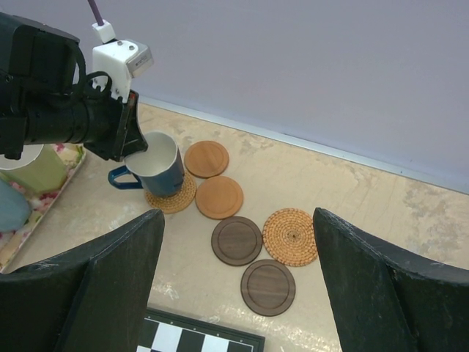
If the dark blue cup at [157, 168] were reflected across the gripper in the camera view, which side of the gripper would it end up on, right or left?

right

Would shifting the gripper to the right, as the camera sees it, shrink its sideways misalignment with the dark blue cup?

no

